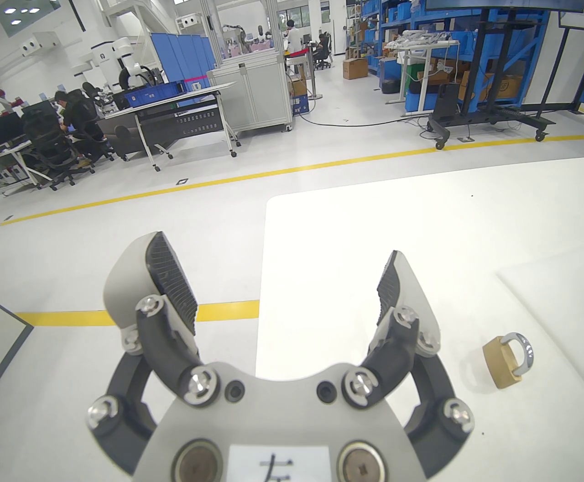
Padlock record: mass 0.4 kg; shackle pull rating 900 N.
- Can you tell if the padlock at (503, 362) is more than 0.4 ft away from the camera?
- Yes
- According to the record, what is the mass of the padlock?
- The padlock's mass is 0.4 kg.
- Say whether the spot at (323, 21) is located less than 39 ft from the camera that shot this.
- Yes
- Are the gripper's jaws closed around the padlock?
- No, the jaws are open and the padlock lies off to the right.
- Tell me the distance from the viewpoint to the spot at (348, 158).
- Around 6.7 ft
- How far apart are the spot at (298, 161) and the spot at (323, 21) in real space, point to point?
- Around 20.3 ft
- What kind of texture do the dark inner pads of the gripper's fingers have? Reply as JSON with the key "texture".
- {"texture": "ridged"}
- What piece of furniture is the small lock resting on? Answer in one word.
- Table
